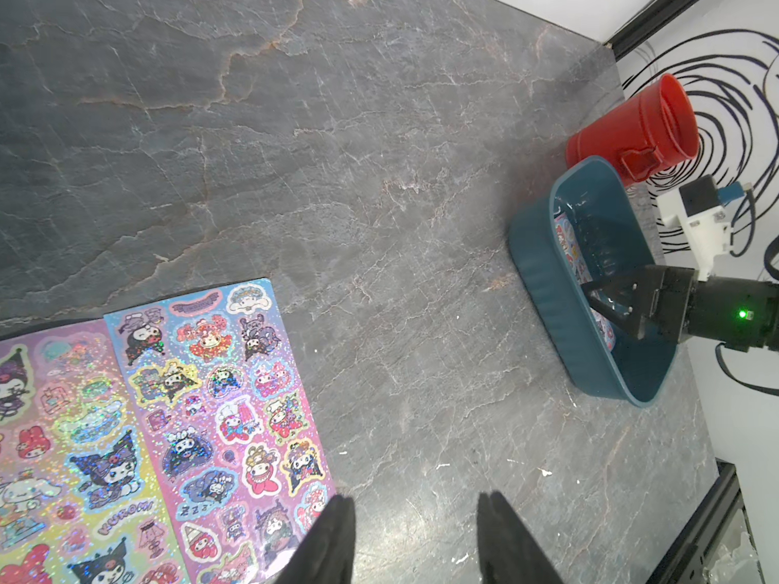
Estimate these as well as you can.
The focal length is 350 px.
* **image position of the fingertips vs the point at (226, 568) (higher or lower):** higher
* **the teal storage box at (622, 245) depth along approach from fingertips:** 35.6 cm
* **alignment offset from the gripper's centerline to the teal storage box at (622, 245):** 25.9 cm right and 3.6 cm down
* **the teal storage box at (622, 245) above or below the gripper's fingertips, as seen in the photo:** above
